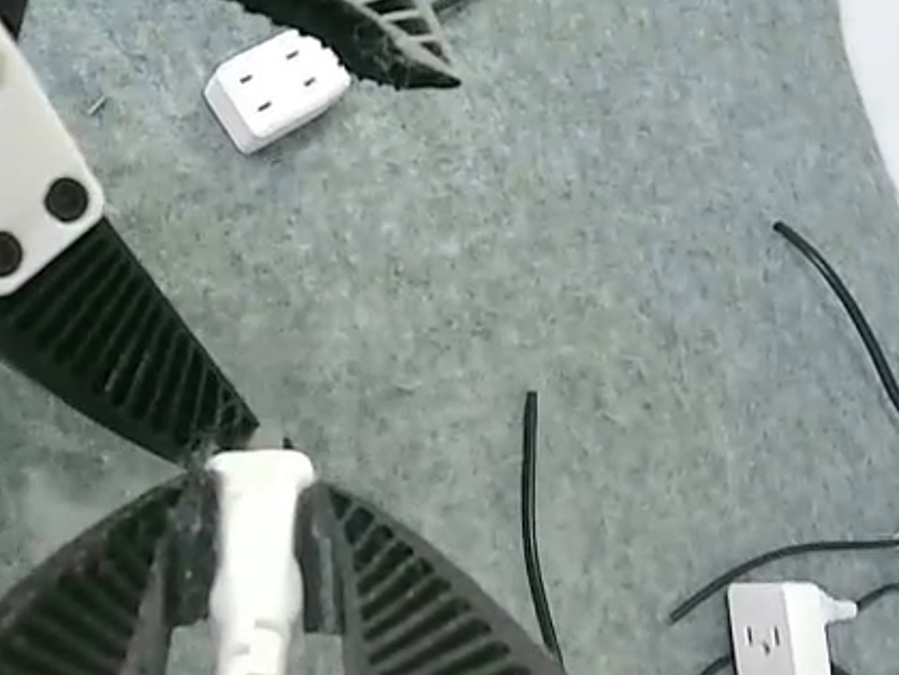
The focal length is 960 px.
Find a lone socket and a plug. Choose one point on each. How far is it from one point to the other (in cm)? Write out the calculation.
Lone socket: pixel (272, 93), depth ~ 35.3 cm
Plug: pixel (251, 616), depth ~ 11.9 cm
Gap across the image ~ 12.3 cm
Depth gap = 35.3 - 11.9 = 23.4 cm
Total distance = sqrt(gap across the image**2 + depth gap**2) = sqrt(12.3**2 + 23.4**2) = 26.4 cm
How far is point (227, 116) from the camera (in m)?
0.36
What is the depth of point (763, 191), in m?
0.47
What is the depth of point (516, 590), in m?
0.36
